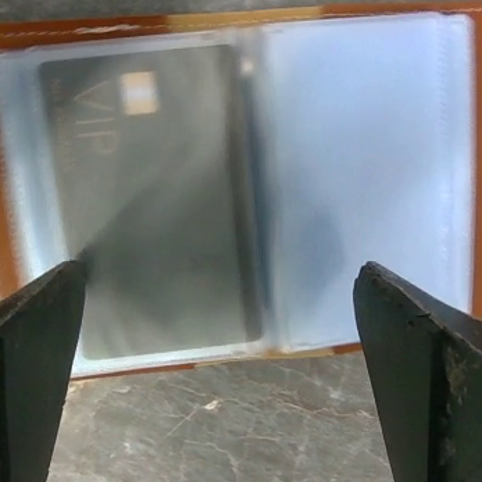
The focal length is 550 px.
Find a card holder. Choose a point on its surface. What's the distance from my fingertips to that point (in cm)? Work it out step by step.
Where the fingertips would meet: at (217, 276), depth: about 14.9 cm
Card holder: at (336, 140), depth: about 15.8 cm
Ahead = object depth - fingertip depth = 15.8 - 14.9 = 0.9 cm
Right of the fingertips: about 3.4 cm
Down from the fingertips: about -3.8 cm
Straight-line distance = sqrt(ahead^2 + right^2 + down^2) = sqrt(0.9^2 + 3.4^2 + (-3.8)^2) = 5.2 cm
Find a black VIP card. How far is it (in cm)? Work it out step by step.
Pixel: (146, 125)
Opposite edges: (136, 53), (170, 351)
Size in the image = sqrt((170 - 136)^2 + (351 - 53)^2) = 300 px
Real size: about 8.7 cm
Depth = focal length * real size / size in the image = 550 * 8.7 / 300 = 15.9 cm
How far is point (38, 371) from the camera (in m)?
0.112
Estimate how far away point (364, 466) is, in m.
0.187
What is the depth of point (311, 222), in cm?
16.1
